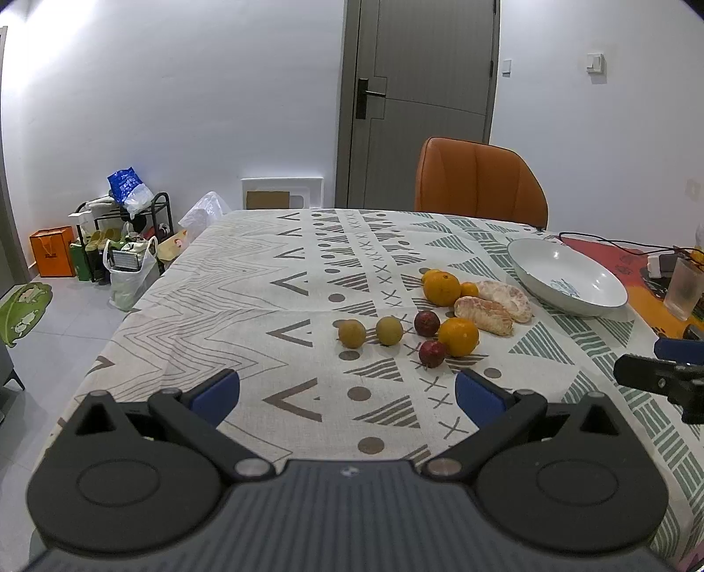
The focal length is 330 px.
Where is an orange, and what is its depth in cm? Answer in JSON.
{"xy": [458, 334], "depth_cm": 28.3}
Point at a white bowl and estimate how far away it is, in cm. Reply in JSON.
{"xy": [563, 276], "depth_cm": 45.3}
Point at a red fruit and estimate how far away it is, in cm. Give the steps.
Pixel: (431, 354)
Opposite edges: (432, 340), (432, 367)
Apparent span = 367 - 340 = 27 px
Physical span ~ 2.4 cm
Distance = focal length * physical span / apparent span = 330 * 2.4 / 27 = 29.3 cm
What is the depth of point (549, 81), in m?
1.053
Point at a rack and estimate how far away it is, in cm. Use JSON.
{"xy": [159, 201], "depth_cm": 165.9}
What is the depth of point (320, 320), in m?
0.334
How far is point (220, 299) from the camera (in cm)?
34.7
